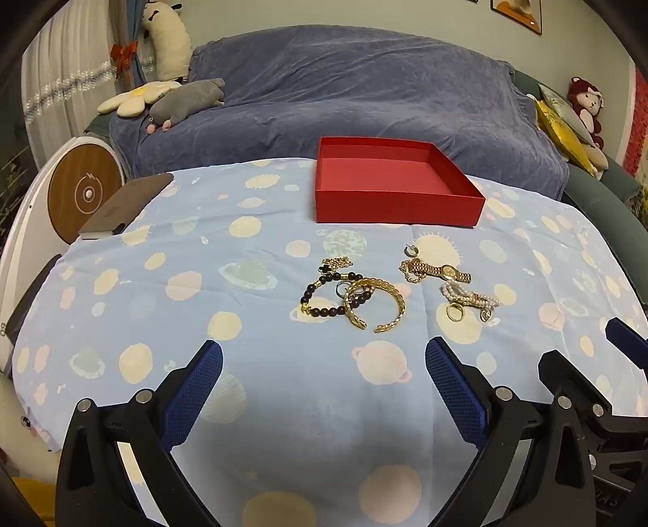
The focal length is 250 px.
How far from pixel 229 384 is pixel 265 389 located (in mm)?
32

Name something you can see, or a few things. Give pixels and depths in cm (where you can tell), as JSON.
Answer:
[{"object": "dark bead bracelet", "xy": [320, 300]}, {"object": "pearl bracelet", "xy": [472, 298]}, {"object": "gold ring", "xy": [456, 313]}, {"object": "empty red box", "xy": [399, 205], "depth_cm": 30.6}, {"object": "gold cuff bangle", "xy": [397, 295]}, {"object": "small silver ear cuff", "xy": [411, 250], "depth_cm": 29.5}]

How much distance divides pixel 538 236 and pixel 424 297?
0.305 meters

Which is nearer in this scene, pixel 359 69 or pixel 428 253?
pixel 428 253

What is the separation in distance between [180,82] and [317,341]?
74.82 inches

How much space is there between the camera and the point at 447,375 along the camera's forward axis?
85 mm

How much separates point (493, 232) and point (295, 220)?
0.999 ft

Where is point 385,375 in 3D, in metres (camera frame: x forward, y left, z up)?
(0.190, -0.049, -0.085)

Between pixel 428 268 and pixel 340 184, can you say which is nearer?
pixel 428 268

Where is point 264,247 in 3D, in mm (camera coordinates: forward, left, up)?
(296, 74, 30)

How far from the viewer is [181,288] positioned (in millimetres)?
251

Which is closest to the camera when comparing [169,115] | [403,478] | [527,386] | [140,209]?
[403,478]

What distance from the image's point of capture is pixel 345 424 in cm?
16.3

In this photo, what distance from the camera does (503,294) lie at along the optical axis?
0.245 m

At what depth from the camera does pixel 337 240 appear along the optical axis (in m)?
0.303

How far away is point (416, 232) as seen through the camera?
0.317 m

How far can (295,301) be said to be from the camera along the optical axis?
0.243m

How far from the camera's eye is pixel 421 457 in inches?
5.49
